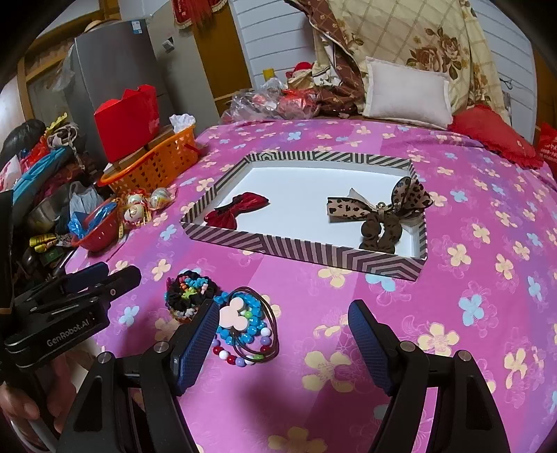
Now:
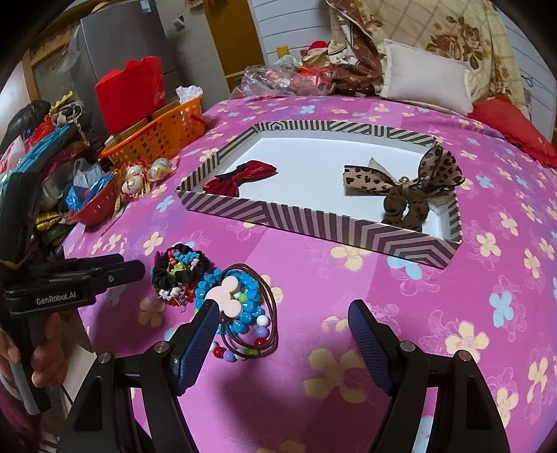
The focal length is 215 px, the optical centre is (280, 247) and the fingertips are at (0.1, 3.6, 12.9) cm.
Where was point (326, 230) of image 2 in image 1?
[313, 255]
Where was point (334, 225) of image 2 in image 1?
[319, 252]
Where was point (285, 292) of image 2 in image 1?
[282, 308]
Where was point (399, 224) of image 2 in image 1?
[374, 246]
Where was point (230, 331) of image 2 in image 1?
[239, 342]
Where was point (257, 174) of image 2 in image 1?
[252, 205]
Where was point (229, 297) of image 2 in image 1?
[237, 315]
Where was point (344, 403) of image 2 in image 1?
[336, 393]
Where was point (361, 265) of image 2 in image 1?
[343, 282]
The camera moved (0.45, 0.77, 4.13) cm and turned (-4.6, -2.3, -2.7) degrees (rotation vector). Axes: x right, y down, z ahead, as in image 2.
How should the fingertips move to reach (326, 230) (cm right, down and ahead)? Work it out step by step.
Match in image 1: (313, 255)
Lens distortion: small
Corrected for the turn = (313, 255) rotated by (4.6, 2.3, 2.7) degrees = (322, 239)
Shift in y = 239 - 230 = 9 px, too small to triangulate
Depth by eye: about 18.7 cm
Right of the camera = (x - centre x) * depth / focal length = (326 - 280) * 18.7 / 215 = 4.0 cm
Down from the camera = (y - centre y) * depth / focal length = (230 - 247) * 18.7 / 215 = -1.5 cm
From the fingertips = (right, down, depth) - fingertips = (4.0, -1.5, 18.7) - (0.1, 3.6, 12.9) = (3.9, -5.1, 5.8) cm
Between the fingers? no
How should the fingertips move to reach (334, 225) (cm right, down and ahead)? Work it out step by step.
Match in image 1: (319, 252)
Lens distortion: small
Corrected for the turn = (319, 252) rotated by (4.6, 2.3, 2.7) degrees = (328, 237)
Shift in y = 237 - 225 = 12 px
Pixels from centre = 237 - 247 = -10 px
Depth = (focal length * move down - pixels from centre * move ahead) / shift = (215 * 0.77 - (-10) * 4.13) / 12 = (165.55 - (-41.3)) / 12 = 206.85 / 12 = 17.2 cm
Right of the camera = (x - centre x) * depth / focal length = (334 - 280) * 17.2 / 215 = 4.3 cm
Down from the camera = (y - centre y) * depth / focal length = (225 - 247) * 17.2 / 215 = -1.8 cm
From the fingertips = (right, down, depth) - fingertips = (4.3, -1.8, 17.2) - (0.1, 3.6, 12.9) = (4.2, -5.4, 4.3) cm
Between the fingers? no
